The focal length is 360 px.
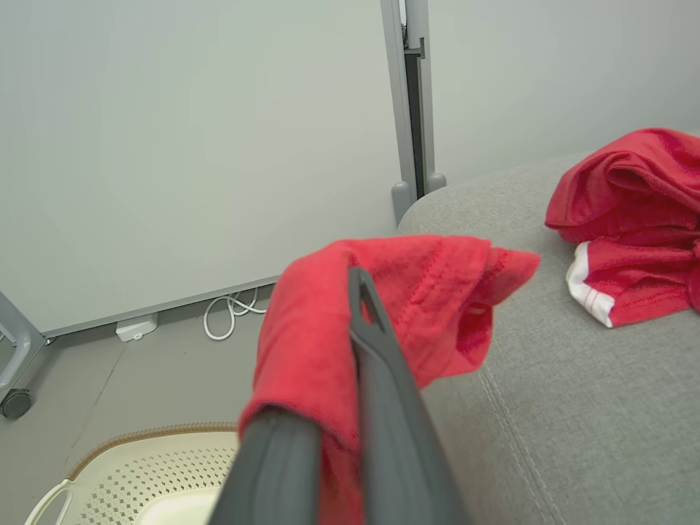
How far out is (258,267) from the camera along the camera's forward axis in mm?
835

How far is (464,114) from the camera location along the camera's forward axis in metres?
0.695

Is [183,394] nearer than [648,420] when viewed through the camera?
No

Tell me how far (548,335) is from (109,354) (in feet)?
3.197

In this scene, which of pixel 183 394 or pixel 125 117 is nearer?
pixel 125 117

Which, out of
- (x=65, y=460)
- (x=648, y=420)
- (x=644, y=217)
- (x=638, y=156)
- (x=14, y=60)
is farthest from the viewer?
(x=65, y=460)

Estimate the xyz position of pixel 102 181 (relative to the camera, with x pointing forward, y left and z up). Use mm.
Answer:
(668, 478, 156)

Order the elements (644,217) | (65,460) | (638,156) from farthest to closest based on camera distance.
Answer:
(65,460) > (644,217) > (638,156)

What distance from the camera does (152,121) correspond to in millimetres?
622

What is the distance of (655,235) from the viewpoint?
25.5 centimetres

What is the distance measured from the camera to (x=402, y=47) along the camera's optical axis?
24.18 inches

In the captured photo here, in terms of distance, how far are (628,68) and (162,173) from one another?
92.4cm

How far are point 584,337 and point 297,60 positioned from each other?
59.2cm

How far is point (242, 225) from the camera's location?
76.7 centimetres

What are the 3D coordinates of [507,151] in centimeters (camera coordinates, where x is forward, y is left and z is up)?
(75.2, -33.3, 23.6)

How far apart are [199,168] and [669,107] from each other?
0.980 metres

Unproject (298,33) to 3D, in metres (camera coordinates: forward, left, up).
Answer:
(0.580, 0.086, 0.380)

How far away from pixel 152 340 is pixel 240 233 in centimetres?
37.3

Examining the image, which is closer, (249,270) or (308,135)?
(308,135)

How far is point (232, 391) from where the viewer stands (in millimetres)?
711

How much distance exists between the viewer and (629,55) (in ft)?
2.146

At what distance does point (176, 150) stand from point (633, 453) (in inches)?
29.16

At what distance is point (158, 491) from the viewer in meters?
0.532
